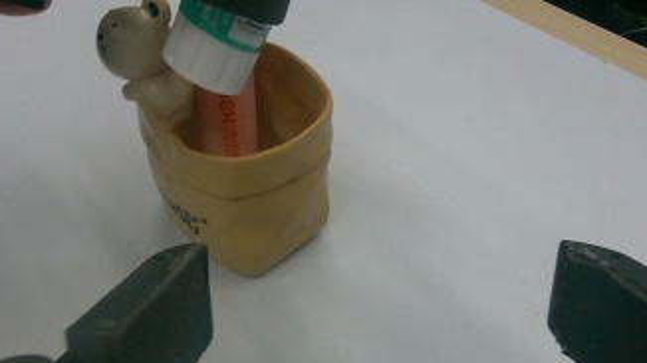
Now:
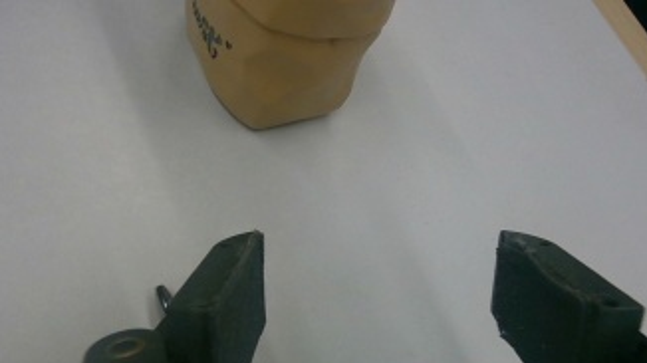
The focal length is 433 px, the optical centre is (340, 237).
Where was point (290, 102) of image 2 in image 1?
[278, 242]
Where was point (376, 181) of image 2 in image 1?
[387, 275]
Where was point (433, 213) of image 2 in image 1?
[454, 281]
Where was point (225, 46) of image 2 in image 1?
[202, 222]
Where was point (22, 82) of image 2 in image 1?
[45, 321]
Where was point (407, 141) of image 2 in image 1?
[402, 223]
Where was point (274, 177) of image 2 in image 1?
[291, 313]
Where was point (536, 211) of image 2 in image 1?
[555, 234]
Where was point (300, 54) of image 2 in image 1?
[267, 204]
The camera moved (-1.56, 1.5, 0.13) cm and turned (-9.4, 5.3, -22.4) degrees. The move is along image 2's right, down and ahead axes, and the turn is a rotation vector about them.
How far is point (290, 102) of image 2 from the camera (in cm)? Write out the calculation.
Same point in image 1: (278, 242)
Lens distortion: small
Corrected for the turn = (278, 242) rotated by (9.4, -5.3, 22.4) degrees = (253, 139)
Disparity in x = 253 - 290 = -37 px
Pixels from centre = 253 - 340 = -87 px
Depth = (focal length * move right - pixels from centre * move ahead) / disparity = (433 * (-1.56) - (-87) * 0.13) / (-37) = (-675.48 - (-11.31)) / (-37) = -664.17 / (-37) = 18.0 cm
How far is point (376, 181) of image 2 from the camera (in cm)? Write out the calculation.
Same point in image 1: (387, 275)
Lens distortion: small
Corrected for the turn = (387, 275) rotated by (9.4, -5.3, 22.4) degrees = (343, 213)
Disparity in x = 343 - 376 = -33 px
Pixels from centre = 343 - 340 = 3 px
Depth = (focal length * move right - pixels from centre * move ahead) / disparity = (433 * (-1.56) - 3 * 0.13) / (-33) = (-675.48 - 0.39) / (-33) = -675.87 / (-33) = 20.5 cm
